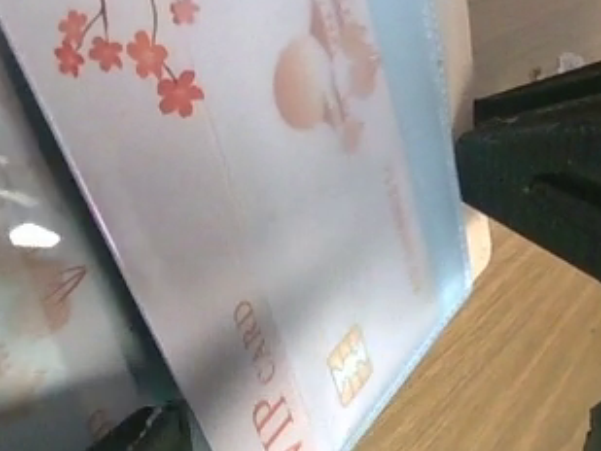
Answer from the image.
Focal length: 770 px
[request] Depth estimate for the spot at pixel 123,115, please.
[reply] 88 millimetres from the camera.
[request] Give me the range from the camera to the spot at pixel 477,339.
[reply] Roughly 181 millimetres from the viewpoint.
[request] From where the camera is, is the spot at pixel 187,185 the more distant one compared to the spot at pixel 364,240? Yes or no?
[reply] No.
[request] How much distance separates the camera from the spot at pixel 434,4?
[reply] Roughly 136 millimetres.
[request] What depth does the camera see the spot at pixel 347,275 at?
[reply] Looks like 124 millimetres.
